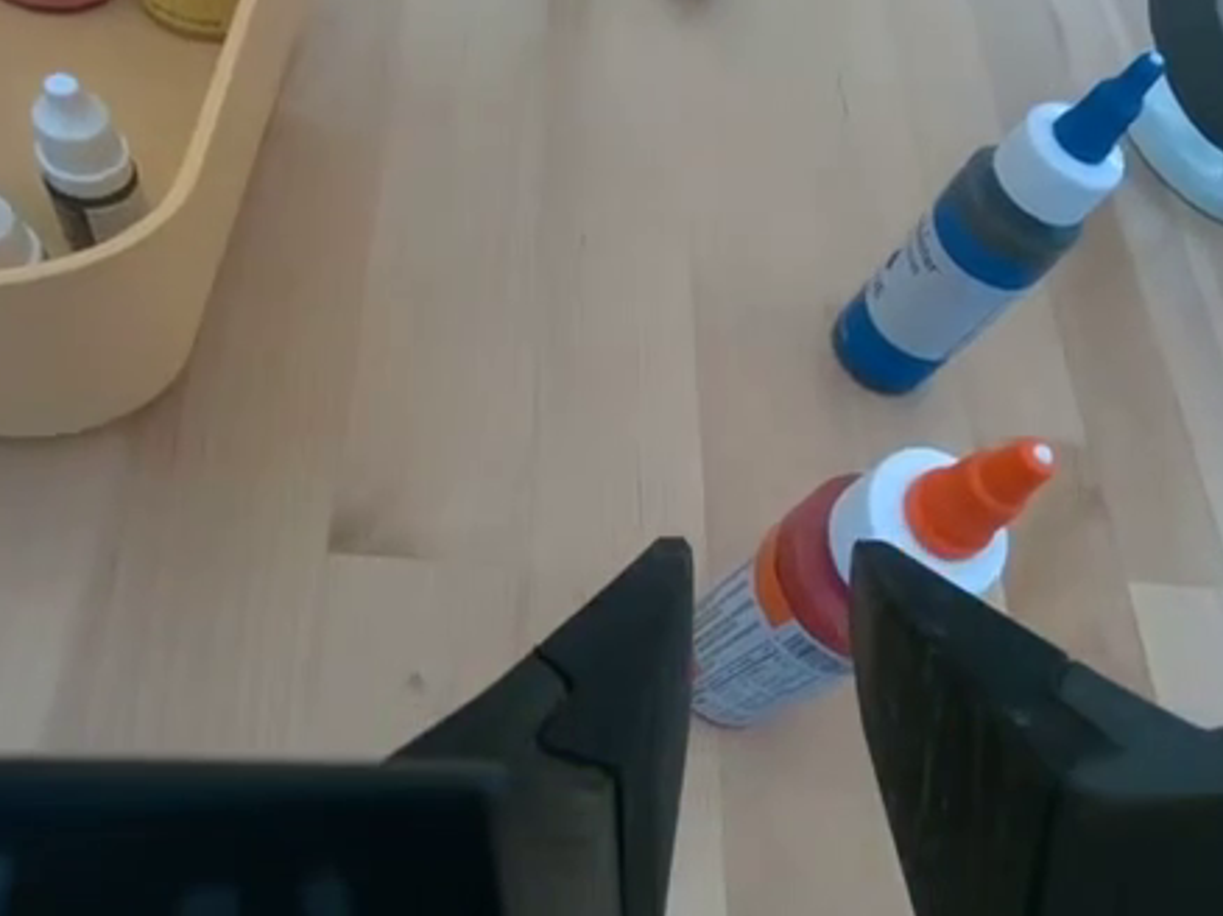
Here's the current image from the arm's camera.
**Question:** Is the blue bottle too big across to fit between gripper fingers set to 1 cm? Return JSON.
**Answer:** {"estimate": true}

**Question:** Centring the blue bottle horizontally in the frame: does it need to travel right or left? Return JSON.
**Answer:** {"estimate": "left"}

